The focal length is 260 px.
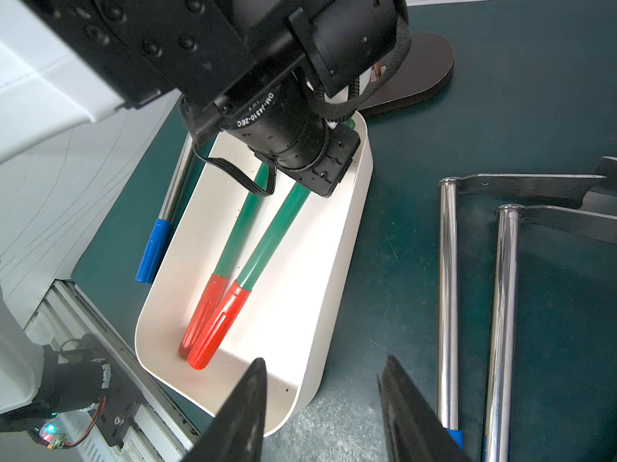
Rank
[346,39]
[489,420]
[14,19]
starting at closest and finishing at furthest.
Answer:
1. [14,19]
2. [346,39]
3. [489,420]

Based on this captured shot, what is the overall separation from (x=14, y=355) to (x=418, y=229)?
0.469 m

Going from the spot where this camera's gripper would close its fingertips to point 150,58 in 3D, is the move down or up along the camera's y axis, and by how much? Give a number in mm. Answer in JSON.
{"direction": "up", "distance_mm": 120}

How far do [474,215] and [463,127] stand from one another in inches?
4.85

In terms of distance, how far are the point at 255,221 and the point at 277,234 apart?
0.114 m

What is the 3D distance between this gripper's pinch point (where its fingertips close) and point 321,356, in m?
0.213

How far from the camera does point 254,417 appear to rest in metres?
0.082

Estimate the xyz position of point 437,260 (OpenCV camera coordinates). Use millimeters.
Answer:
(154, 32, 305)

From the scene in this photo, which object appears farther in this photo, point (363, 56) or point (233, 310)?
point (233, 310)

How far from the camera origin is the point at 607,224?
0.762 feet

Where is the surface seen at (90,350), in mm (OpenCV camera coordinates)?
(-379, 193, 469)

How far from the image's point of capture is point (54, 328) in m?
0.547

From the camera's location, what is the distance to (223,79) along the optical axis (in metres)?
0.128

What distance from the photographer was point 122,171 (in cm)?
63.1

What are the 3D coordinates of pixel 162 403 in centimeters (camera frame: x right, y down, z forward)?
(-21.0, 23.3, 38.8)

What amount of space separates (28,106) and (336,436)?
0.349m

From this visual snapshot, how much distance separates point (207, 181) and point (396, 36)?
33.1 cm

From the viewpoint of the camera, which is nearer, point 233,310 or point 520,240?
point 520,240

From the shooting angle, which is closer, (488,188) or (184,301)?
(488,188)

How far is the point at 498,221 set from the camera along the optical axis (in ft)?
0.906

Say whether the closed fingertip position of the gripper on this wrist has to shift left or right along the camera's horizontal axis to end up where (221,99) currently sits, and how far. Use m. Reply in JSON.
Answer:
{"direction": "left", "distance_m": 0.053}

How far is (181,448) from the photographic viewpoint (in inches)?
14.04

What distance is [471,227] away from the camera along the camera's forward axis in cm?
30.2

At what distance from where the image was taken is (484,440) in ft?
0.755

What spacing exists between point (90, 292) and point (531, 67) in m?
0.850

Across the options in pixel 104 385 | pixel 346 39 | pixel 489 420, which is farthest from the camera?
pixel 104 385

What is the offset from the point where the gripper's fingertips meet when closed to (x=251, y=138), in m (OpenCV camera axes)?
(-0.042, -0.108, 0.080)
